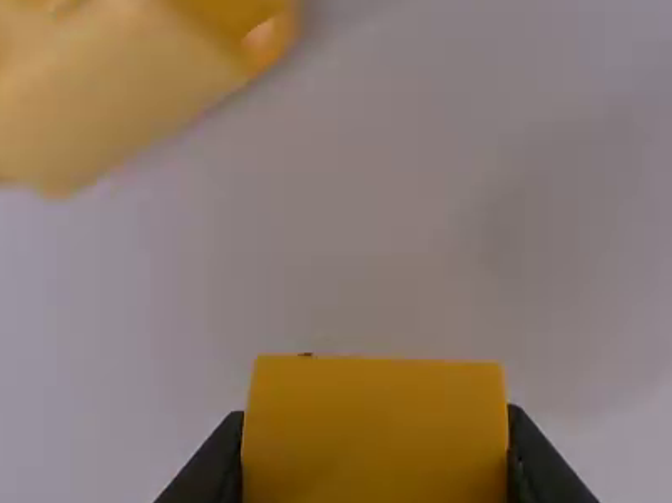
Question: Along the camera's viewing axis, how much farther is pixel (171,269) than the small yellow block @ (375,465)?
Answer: Just about 4.8 centimetres.

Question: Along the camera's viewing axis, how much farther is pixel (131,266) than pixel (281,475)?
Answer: Just about 4.8 centimetres.

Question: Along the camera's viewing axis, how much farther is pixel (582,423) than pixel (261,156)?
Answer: Just about 2.5 centimetres.

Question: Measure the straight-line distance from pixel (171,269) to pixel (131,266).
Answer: It comes to 0.8 centimetres.

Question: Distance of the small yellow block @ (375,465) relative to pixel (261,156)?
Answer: Roughly 5.9 centimetres in a straight line.

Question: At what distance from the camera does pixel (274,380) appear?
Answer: About 8.8 centimetres.

